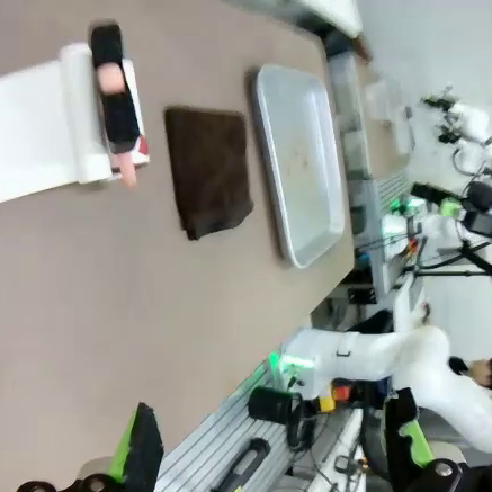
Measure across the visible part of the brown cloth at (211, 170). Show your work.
Physical size ≈ 16.1 cm
Endpoints: (203, 111), (219, 229)
Apparent size = sqrt((219 - 203)^2 + (229 - 111)^2) = 119 px
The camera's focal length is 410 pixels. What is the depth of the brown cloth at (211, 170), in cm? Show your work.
Distance = focal length * physical size / apparent size = 410 * 16.1 / 119 = 55.5 cm
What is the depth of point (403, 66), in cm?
301.6
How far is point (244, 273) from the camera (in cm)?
61.3
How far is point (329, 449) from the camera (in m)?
1.124
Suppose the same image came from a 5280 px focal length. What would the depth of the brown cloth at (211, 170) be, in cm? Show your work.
Distance = focal length * physical size / apparent size = 5280 * 16.1 / 119 = 714.4 cm
